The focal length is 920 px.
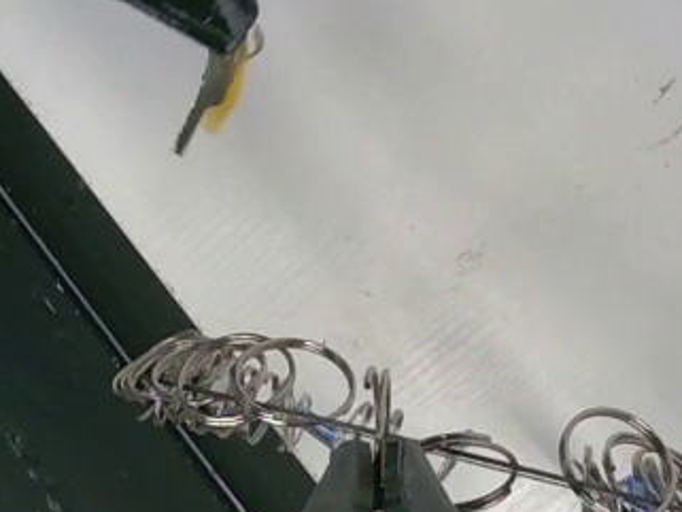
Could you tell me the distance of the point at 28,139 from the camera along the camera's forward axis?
452 mm

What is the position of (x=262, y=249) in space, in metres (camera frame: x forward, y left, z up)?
(0.424, 0.035, 0.002)

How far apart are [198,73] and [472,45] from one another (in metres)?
0.129

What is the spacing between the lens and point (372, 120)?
43.0 cm

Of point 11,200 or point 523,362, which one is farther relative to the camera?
point 11,200

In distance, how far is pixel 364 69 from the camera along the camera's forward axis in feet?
1.429

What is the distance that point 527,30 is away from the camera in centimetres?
42.9

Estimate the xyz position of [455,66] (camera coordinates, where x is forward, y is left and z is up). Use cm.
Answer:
(43.0, -5.3, 8.6)

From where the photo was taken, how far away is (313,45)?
1.447 feet

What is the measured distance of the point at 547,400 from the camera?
395 millimetres

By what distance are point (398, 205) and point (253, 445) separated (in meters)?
0.127

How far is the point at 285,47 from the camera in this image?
44.2 centimetres

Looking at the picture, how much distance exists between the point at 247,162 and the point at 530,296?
0.144m

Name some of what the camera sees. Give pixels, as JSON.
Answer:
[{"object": "keyring", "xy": [230, 387]}, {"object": "blue key", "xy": [644, 502]}]

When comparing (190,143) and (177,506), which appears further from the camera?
(190,143)

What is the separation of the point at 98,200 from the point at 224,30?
0.729 feet

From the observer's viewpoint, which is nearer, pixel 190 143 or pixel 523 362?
pixel 523 362

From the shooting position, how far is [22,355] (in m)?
0.429
